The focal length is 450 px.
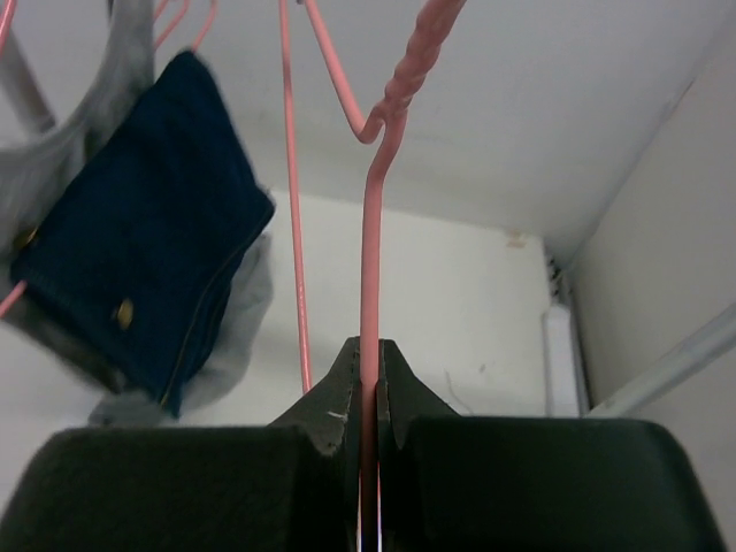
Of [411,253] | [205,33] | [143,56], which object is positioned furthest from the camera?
[411,253]

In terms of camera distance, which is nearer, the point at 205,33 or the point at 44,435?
the point at 44,435

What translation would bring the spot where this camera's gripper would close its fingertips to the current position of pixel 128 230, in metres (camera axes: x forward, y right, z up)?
(0.153, -0.163, 0.056)

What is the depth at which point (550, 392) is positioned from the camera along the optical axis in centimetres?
56.6

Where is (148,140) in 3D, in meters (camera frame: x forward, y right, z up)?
(0.322, -0.161, 0.099)

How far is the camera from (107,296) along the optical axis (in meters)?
0.284

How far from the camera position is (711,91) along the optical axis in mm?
474

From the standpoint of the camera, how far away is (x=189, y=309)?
0.386m

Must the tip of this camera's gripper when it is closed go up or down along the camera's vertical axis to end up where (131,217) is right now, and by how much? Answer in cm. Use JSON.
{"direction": "up", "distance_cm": 6.5}

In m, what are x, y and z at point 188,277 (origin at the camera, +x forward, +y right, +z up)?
(0.379, -0.156, 0.001)

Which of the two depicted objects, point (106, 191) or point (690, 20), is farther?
point (690, 20)

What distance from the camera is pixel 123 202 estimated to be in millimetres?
299

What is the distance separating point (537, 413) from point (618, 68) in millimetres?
414

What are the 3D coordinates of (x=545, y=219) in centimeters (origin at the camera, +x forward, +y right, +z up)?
(70.1, 26.7, 9.3)

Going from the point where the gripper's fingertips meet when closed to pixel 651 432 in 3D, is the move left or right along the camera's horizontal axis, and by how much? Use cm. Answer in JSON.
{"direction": "right", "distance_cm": 2.3}

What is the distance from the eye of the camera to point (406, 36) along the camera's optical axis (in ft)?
1.671

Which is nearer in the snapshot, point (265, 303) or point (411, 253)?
point (265, 303)

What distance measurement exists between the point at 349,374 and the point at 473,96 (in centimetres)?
52.7

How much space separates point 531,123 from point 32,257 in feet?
1.778

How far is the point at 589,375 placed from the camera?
656mm

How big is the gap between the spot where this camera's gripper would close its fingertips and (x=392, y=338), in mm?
445

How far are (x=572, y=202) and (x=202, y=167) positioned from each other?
1.733ft

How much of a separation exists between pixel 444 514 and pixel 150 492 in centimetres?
2.0

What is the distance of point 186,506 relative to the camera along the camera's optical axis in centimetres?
3.1

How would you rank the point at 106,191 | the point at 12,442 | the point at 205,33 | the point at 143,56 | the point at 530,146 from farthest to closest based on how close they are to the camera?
the point at 530,146, the point at 205,33, the point at 12,442, the point at 143,56, the point at 106,191

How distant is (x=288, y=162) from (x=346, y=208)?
0.115 meters

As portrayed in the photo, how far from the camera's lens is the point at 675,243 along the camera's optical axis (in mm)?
505
